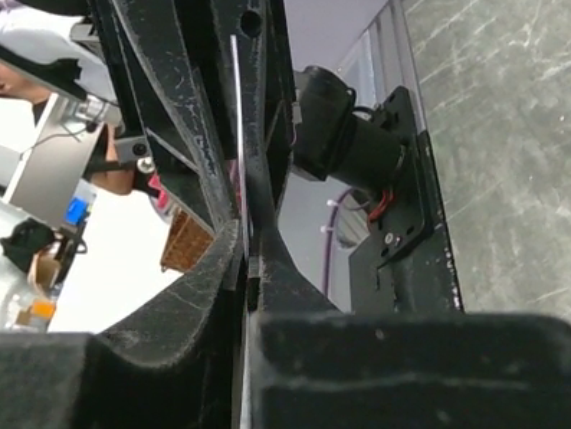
- depth separation the point at 255,41 to the point at 380,291: 307 millimetres
- less depth (the point at 567,2 vs the point at 423,15): the point at 567,2
- deeper of the point at 452,241 and the point at 30,200: the point at 30,200
- the point at 364,72 observed depth: 708 millimetres
- Distance (the point at 423,15, the point at 255,41): 501 millimetres
